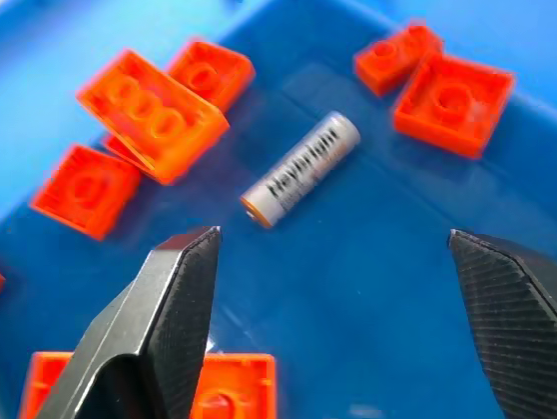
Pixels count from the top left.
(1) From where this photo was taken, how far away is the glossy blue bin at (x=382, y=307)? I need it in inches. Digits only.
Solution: 4.9
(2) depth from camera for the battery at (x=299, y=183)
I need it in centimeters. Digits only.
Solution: 14.2
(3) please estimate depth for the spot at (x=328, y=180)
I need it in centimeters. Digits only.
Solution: 14.8
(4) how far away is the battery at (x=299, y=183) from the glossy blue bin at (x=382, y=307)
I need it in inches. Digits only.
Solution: 2.0
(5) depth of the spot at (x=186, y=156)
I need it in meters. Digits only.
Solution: 0.138
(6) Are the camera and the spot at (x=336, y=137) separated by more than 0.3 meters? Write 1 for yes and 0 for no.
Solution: 0
